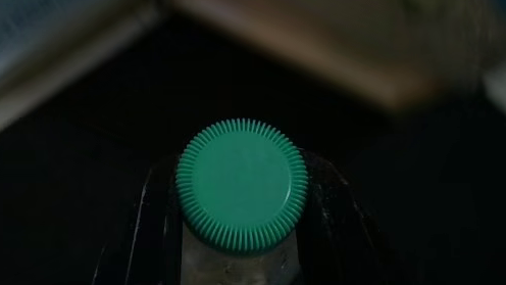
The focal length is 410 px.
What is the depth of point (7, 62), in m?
0.672
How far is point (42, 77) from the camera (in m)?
0.733
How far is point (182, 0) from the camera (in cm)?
72.6
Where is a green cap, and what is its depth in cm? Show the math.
Pixel: (241, 172)
Opposite edges: (242, 120), (242, 253)
Span in the image = 253 − 120 = 133 px
Physical span ≈ 2.8 cm
Distance = focal length × physical span / span in the image = 410 × 2.8 / 133 = 8.6 cm
